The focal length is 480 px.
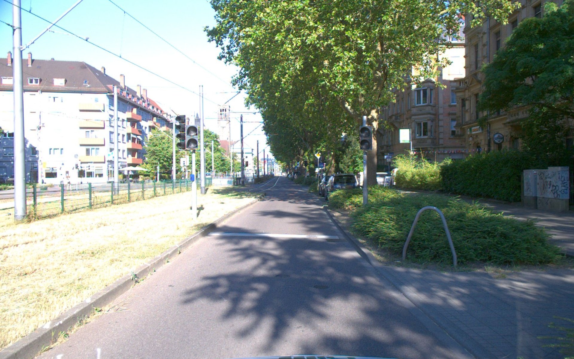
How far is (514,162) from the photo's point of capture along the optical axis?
19946 mm

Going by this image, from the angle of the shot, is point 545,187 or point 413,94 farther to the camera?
point 413,94

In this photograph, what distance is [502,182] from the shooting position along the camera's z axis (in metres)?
20.9

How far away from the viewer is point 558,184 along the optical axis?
1673 cm

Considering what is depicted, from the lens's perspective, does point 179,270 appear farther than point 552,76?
No

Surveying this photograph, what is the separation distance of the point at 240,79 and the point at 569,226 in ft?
45.3

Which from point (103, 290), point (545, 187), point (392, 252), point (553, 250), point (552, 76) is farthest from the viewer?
point (545, 187)

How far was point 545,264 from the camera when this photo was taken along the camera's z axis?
26.2ft

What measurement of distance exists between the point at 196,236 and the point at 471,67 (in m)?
35.1

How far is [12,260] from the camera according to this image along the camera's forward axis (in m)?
8.10

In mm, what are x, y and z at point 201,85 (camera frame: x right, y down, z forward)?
(-6546, -6315, 35004)

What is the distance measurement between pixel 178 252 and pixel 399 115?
58.3 m

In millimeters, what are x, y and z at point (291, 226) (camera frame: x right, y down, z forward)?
(-24, 1358, 13820)

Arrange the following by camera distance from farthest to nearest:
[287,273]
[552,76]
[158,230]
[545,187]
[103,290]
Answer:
[545,187] → [552,76] → [158,230] → [287,273] → [103,290]

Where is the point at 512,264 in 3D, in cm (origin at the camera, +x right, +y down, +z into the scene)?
(367, 139, 802)

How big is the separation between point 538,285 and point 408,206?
175 inches

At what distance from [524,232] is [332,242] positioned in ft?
13.2

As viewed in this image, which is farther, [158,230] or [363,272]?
[158,230]

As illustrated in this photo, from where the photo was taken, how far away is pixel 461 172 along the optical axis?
84.8 feet

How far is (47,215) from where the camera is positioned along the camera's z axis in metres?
16.9

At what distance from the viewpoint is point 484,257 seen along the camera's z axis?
28.5ft

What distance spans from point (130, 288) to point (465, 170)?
72.6ft

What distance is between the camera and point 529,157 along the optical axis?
19698 millimetres
